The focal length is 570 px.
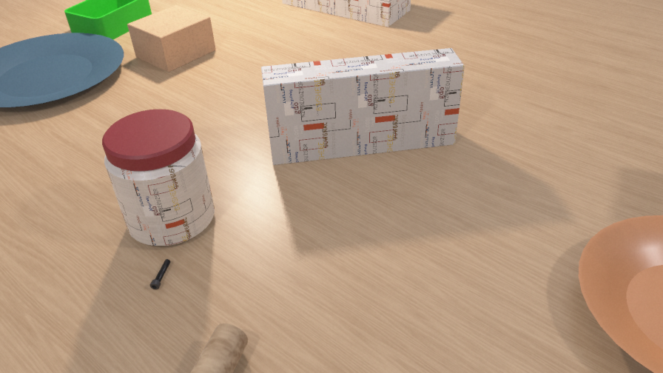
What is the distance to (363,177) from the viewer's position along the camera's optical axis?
56.5 centimetres

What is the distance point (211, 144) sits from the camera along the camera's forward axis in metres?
0.619

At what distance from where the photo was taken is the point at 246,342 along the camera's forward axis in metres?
0.402

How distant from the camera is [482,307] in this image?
43.6cm

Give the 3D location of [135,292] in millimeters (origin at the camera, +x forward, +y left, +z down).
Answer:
(460, 156, 85)

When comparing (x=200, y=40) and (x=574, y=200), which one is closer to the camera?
(x=574, y=200)

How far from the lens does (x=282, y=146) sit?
573 millimetres

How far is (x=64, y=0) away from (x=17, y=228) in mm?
593

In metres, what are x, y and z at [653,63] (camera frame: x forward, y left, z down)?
(0.728, -0.408, -0.156)

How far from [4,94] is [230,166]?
0.341m

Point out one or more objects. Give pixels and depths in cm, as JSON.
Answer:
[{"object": "bolt", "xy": [160, 275], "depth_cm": 46.5}, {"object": "tray", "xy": [109, 21], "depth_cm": 82.4}, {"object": "jar", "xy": [158, 176], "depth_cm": 44.9}, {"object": "plate", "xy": [55, 66], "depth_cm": 76.8}]

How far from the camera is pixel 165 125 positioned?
471mm

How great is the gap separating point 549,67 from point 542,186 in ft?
0.818

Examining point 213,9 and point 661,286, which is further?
point 213,9

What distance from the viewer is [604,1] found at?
0.890 metres

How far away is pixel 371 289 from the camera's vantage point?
454 millimetres

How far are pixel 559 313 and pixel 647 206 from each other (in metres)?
0.165

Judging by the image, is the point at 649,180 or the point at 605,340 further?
the point at 649,180
